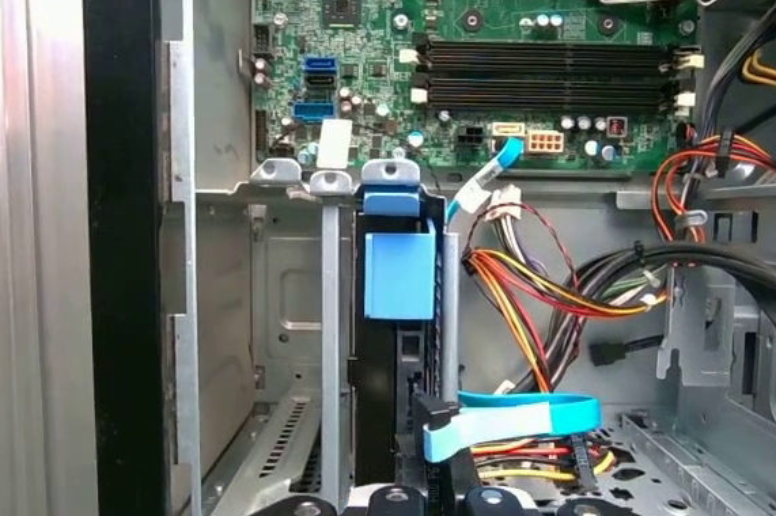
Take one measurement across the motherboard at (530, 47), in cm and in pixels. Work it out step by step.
True span: about 23.6 cm
Edge pixels: (253, 47), (689, 47)
Span in pixels = 689 - 253 = 436 px
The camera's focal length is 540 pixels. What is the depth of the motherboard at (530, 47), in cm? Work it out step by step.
Distance from the camera = focal length * true span / span in pixels = 540 * 23.6 / 436 = 29.2 cm
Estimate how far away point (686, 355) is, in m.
0.266
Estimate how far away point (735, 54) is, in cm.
29.0
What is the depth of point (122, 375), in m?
0.148
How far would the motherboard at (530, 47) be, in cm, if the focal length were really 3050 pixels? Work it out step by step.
Distance from the camera = focal length * true span / span in pixels = 3050 * 23.6 / 436 = 165.1 cm
